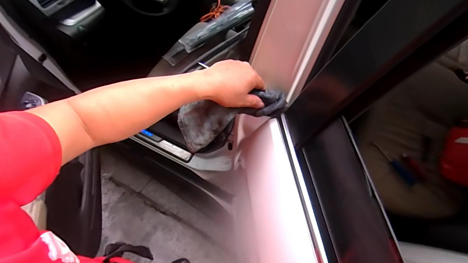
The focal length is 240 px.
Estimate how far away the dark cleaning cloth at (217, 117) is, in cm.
48.7
